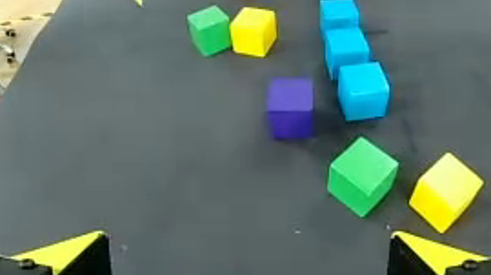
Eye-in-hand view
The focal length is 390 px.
width of the purple cube near (290, 93) less than 1.6 cm? True or false?
False
The spot occupied by the yellow cube near (446, 188) is where the purple cube near (290, 93) needs to end up; what move in the camera's left/right, up/down and forward/back directions gets it there? I need it in cm. Round it.
Right 9 cm, down 5 cm, back 6 cm
To place the green cube near (362, 175) at the yellow cube near (446, 188), which direction across the image would it travel, left or right?
Right
The spot occupied by the small solid blue cube near (362, 90) is where the purple cube near (290, 93) needs to end up; what move in the camera's left/right, up/down and forward/back directions gets it there? I need it in cm. Round it.
Right 5 cm, up 0 cm, back 0 cm
If the robot picked up the small solid blue cube near (362, 90) and carried it over to the green cube near (362, 175), would it move up or down in the image?
Down
